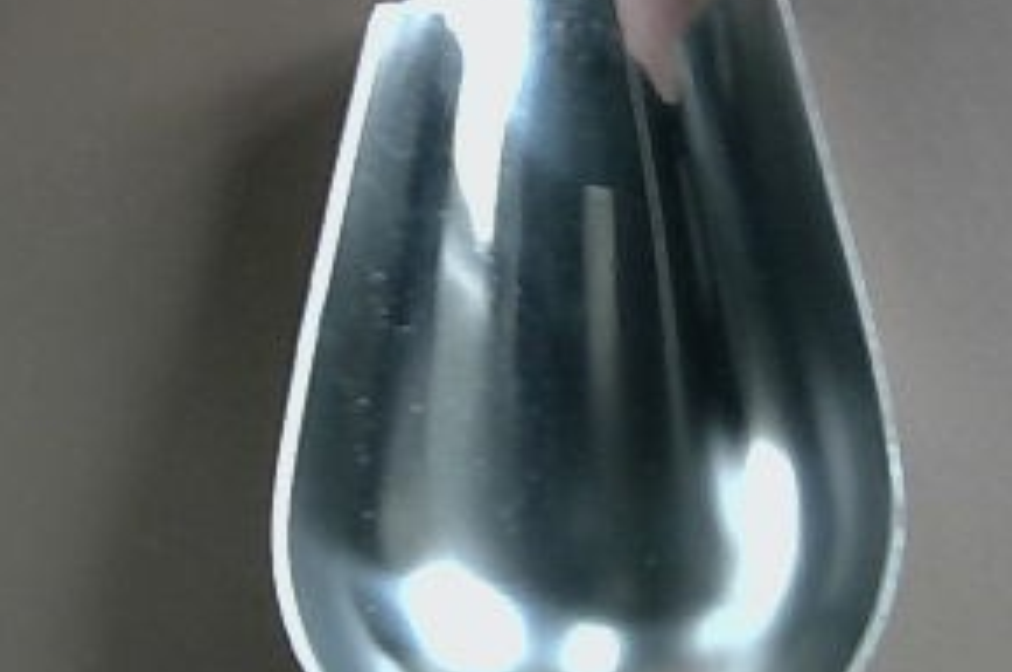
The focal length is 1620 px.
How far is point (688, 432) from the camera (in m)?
0.273
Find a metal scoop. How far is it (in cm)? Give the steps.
Location: (586, 502)
Endpoints: (278, 584), (891, 584)
Apparent span = 891 - 278 = 613 px
Real span ~ 10.5 cm
Depth = focal length * real span / apparent span = 1620 * 10.5 / 613 = 27.7 cm
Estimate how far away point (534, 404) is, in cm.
27.6
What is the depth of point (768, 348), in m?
0.275
